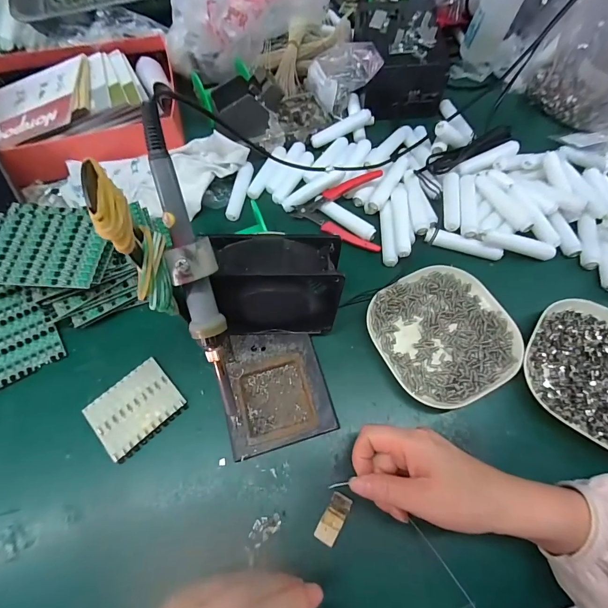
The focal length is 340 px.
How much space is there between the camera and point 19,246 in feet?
1.09

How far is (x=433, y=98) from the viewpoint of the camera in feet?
1.62

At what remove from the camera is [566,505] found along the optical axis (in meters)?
0.25

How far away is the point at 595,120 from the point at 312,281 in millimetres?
511

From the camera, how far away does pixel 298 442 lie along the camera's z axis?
1.039 feet

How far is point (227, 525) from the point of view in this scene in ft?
0.96

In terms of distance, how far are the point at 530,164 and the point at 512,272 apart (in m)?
0.14

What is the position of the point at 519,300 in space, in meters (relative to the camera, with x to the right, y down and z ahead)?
(0.247, -0.004, 0.386)

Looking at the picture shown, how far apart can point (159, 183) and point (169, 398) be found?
8.74 inches

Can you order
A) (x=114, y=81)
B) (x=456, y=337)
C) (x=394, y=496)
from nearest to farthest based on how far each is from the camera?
1. (x=394, y=496)
2. (x=456, y=337)
3. (x=114, y=81)

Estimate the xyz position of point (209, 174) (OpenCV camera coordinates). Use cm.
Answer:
(-12.1, -16.6, 43.3)

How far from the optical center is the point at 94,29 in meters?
0.52

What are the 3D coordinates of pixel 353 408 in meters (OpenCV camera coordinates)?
(0.050, 0.106, 0.341)

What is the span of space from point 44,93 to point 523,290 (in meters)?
0.68

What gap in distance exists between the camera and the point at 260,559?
281 mm

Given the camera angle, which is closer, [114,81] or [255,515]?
[255,515]

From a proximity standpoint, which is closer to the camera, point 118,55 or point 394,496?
point 394,496

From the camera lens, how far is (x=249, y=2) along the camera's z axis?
0.44 metres

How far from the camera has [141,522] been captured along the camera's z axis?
297 mm

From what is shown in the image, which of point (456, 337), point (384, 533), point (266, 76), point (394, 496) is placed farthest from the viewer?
point (266, 76)

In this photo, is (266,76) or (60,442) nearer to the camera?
(60,442)

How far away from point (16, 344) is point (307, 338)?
1.011 feet

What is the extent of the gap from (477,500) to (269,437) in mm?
175
